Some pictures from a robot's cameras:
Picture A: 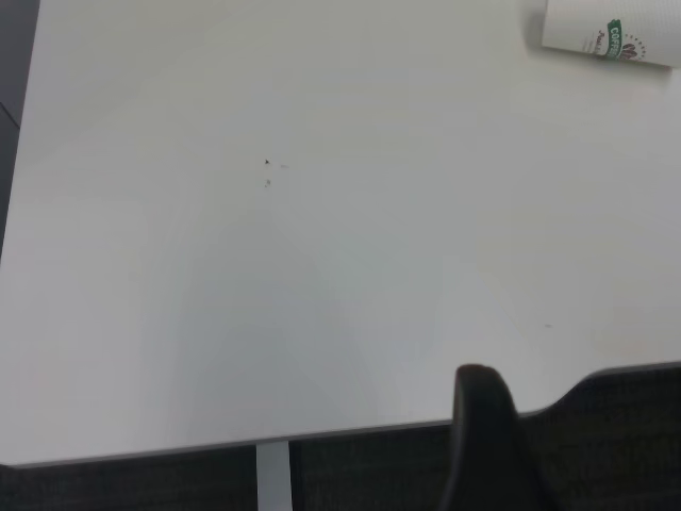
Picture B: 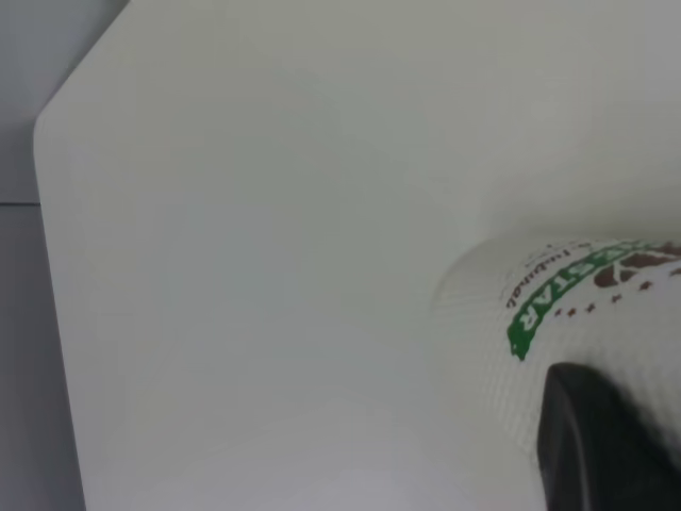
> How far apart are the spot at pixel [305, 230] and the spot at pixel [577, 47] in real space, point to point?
15.9cm
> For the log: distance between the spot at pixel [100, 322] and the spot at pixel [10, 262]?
17.4cm
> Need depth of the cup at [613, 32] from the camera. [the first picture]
55.7cm
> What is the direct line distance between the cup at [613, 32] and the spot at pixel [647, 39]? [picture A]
2.9cm
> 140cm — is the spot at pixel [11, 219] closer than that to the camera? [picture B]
Yep
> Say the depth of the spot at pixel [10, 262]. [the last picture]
63.2cm
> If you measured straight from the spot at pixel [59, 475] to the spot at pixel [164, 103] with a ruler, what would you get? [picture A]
105.8cm
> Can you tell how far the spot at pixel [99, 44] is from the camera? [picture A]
64.2cm
